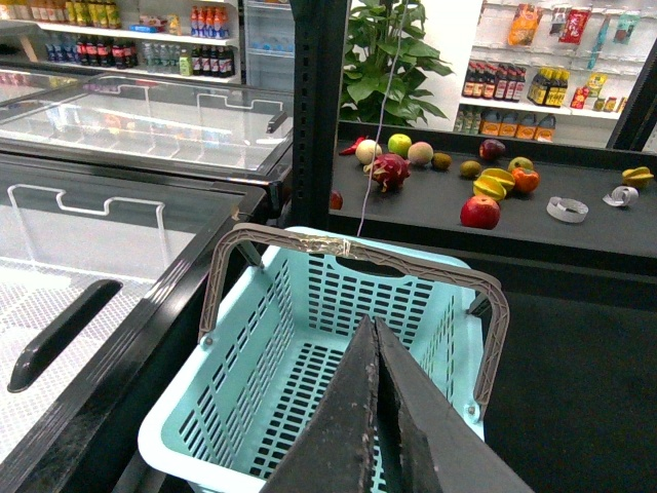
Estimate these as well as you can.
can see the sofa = False
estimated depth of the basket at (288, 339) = 26.4 inches
